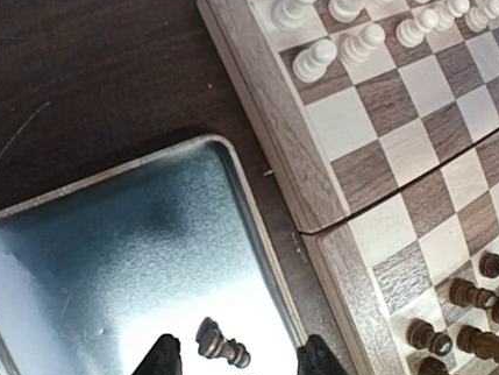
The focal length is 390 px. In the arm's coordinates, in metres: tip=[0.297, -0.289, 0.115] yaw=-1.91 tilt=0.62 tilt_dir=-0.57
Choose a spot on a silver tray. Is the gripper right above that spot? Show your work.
Silver tray: at (66, 283)
Where the gripper would land: (207, 286)
Error right in the picture ≈ -0.074 m
Error up in the picture ≈ -0.001 m
Picture right, in the arm's axes = (cos(yaw), sin(yaw)) = (cos(-1.91), sin(-1.91)) = (-0.333, -0.943)
Picture up, in the arm's axes = (-sin(yaw), cos(yaw)) = (0.943, -0.333)
Move = error right × picture right + error up × picture up = -0.074 × (-0.333, -0.943) + (-0.001) × (0.943, -0.333) = (0.024, 0.070) m
Goal = tip + move = (0.297, -0.289) + (0.024, 0.070) = (0.321, -0.219) m
Distance to move = √(0.024² + 0.070²) = 0.074 m
Lined up (within 0.02 m)? 0.074 ≥ 0.02, so no
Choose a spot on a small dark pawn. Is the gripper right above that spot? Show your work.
Small dark pawn: at (493, 267)
Where the gripper would land: (207, 286)
Error right in the picture ≈ 0.159 m
Error up in the picture ≈ 0.002 m
Picture right, in the arm's axes = (cos(yaw), sin(yaw)) = (cos(-1.91), sin(-1.91)) = (-0.333, -0.943)
Picture up, in the arm's axes = (-sin(yaw), cos(yaw)) = (0.943, -0.333)
Move = error right × picture right + error up × picture up = 0.159 × (-0.333, -0.943) + 0.002 × (0.943, -0.333) = (-0.051, -0.151) m
Goal = tip + move = (0.297, -0.289) + (-0.051, -0.151) = (0.246, -0.440) m
Distance to move = √((-0.051)² + (-0.151)²) = 0.159 m
Lined up (within 0.02 m)? 0.159 ≥ 0.02, so no
